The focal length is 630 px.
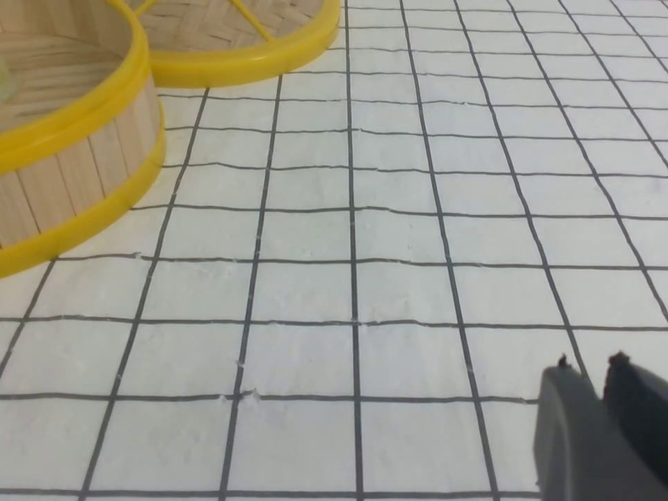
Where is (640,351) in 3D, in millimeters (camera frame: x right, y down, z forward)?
(130, 43, 266)

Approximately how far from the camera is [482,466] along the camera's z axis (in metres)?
0.226

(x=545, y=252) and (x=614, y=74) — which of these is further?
(x=614, y=74)

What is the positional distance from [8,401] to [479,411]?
18.4cm

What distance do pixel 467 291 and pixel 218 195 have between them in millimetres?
146

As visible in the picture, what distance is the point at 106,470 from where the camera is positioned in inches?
8.92

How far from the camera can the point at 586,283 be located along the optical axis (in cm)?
29.5

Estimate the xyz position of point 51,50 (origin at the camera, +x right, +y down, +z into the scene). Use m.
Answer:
(-0.177, -0.125, 0.404)

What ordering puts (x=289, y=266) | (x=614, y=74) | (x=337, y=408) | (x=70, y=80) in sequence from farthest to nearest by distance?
(x=614, y=74), (x=70, y=80), (x=289, y=266), (x=337, y=408)

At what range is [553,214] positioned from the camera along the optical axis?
33.4cm

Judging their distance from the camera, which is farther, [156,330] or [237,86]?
[237,86]

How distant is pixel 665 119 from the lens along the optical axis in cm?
40.9

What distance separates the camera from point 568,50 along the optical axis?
479mm

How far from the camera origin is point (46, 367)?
0.857 feet

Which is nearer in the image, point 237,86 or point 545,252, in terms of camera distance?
point 545,252

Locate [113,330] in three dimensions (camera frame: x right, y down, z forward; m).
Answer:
(-0.096, 0.035, 0.275)

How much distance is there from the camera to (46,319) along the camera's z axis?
11.04 inches

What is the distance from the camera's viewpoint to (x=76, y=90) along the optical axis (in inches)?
14.52

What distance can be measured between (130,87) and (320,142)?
0.119 meters

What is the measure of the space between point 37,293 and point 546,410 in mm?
257

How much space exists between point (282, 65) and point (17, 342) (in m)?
0.260

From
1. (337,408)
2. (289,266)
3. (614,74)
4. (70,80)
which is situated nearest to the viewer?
(337,408)

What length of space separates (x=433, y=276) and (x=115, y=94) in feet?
0.559
